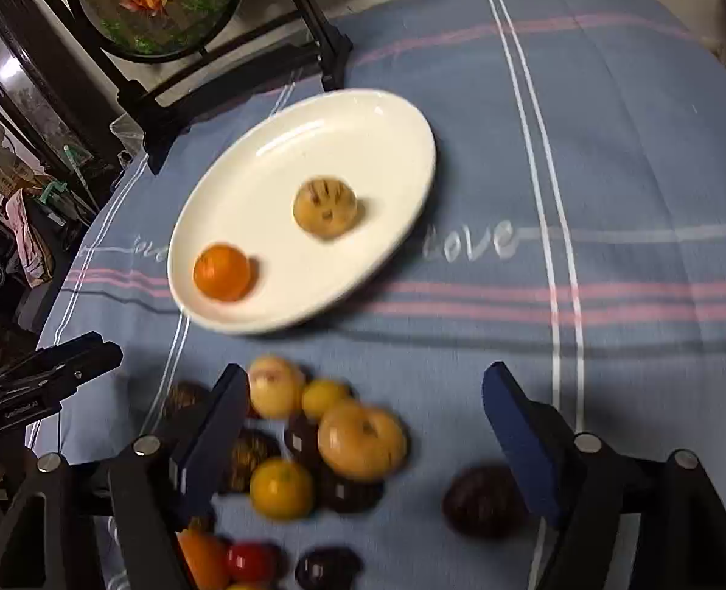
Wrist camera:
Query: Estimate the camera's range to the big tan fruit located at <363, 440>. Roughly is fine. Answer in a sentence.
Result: The big tan fruit located at <363, 440> sits about 18 cm away.
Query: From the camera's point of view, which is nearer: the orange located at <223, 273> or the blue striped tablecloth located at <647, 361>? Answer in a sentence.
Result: The closer one is the blue striped tablecloth.
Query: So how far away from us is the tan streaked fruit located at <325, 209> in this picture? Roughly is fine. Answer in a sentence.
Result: The depth is 25 cm.
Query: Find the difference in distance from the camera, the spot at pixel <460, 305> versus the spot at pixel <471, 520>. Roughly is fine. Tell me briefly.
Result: Just about 7 cm.
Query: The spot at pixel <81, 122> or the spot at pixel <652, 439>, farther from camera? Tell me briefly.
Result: Farther: the spot at pixel <81, 122>
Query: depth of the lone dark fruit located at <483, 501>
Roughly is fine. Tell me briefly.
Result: 15 cm.
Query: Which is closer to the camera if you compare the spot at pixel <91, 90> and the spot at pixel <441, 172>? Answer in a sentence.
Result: The spot at pixel <441, 172> sits closer.
